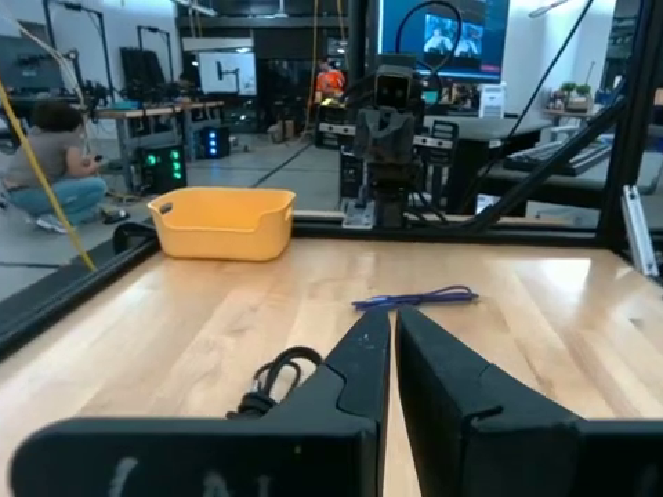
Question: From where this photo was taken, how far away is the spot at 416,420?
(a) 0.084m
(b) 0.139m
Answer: (a) 0.084m

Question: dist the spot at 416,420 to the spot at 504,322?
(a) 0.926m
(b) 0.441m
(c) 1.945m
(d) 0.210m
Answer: (b) 0.441m

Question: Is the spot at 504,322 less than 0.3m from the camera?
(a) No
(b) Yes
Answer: (a) No

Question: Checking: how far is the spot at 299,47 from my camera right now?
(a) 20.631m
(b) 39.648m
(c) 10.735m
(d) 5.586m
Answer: (d) 5.586m

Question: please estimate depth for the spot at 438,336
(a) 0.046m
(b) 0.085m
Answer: (b) 0.085m

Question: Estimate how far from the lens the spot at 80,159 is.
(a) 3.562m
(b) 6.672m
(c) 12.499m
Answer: (a) 3.562m

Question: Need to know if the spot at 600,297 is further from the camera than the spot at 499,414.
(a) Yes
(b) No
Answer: (a) Yes

